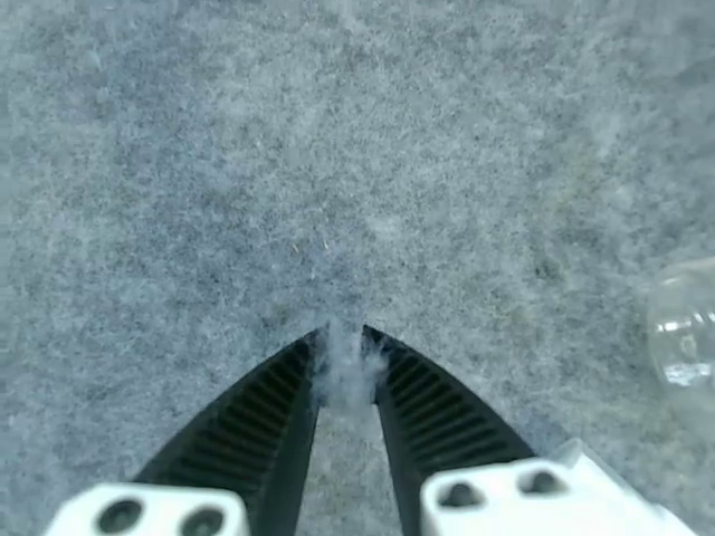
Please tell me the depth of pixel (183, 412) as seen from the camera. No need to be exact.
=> Approximately 15 centimetres.
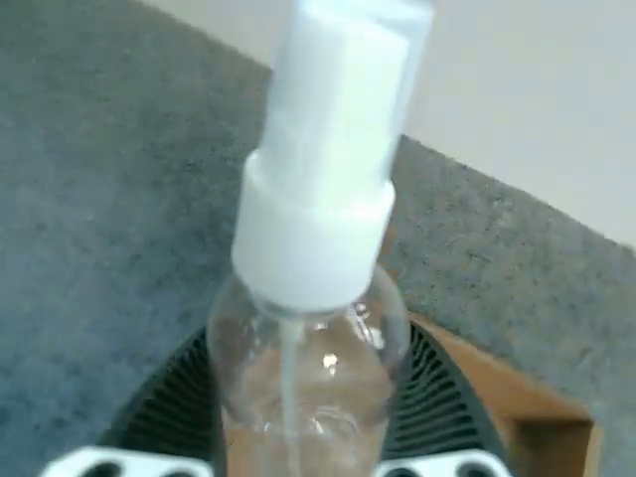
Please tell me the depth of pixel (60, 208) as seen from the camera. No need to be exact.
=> Approximately 28 centimetres.
